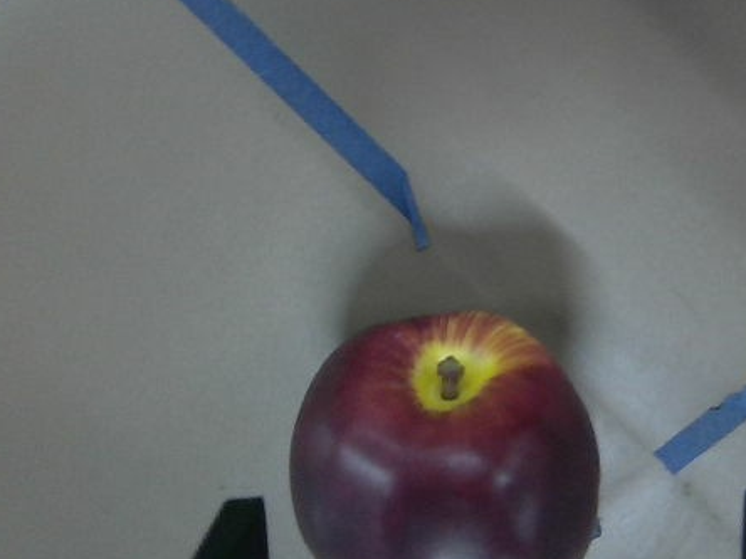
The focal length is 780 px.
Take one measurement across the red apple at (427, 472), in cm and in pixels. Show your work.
True size ≈ 7.4 cm
Endpoints: (291, 472), (598, 472)
Apparent size = 598 - 291 = 307 px
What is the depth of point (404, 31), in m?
0.21
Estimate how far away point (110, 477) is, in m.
0.26
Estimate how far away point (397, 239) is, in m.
0.22
